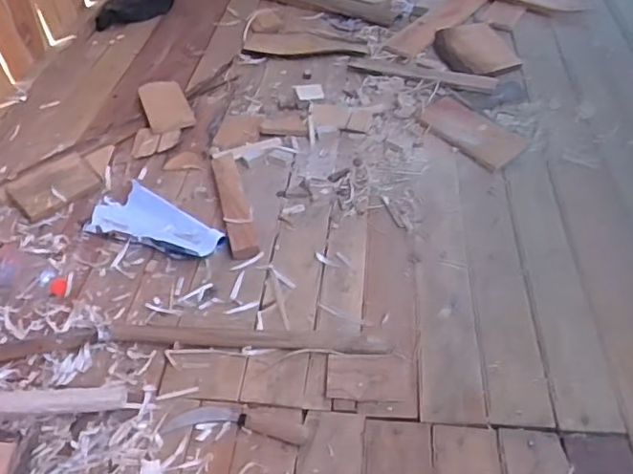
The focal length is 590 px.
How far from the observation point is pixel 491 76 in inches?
56.22

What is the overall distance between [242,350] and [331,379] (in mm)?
145

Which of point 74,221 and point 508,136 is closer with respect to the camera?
point 74,221

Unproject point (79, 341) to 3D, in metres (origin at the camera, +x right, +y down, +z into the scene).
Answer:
(-0.366, 0.162, 0.906)

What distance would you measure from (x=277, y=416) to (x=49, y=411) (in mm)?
315

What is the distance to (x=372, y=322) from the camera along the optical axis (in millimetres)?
925

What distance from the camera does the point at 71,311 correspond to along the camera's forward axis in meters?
0.95

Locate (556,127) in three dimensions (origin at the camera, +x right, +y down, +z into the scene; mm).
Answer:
(527, -240, 1286)

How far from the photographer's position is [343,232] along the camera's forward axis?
1.08m

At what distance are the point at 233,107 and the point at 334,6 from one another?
1.938 ft

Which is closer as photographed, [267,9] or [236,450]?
[236,450]

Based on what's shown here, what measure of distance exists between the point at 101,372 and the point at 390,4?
135.5cm

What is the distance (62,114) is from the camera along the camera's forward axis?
4.498ft

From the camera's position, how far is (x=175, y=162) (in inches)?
48.58

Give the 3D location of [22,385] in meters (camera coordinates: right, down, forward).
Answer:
(-0.428, 0.216, 0.854)

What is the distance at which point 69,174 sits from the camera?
1171 mm

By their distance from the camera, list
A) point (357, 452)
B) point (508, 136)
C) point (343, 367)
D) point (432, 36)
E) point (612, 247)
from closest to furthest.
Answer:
point (357, 452), point (343, 367), point (612, 247), point (508, 136), point (432, 36)

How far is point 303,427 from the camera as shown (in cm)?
80.6

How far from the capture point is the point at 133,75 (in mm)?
1517

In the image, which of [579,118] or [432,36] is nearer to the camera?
[579,118]

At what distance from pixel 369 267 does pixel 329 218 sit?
144 mm

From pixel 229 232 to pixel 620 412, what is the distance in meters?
0.68

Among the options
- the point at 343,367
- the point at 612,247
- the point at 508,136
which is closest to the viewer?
the point at 343,367
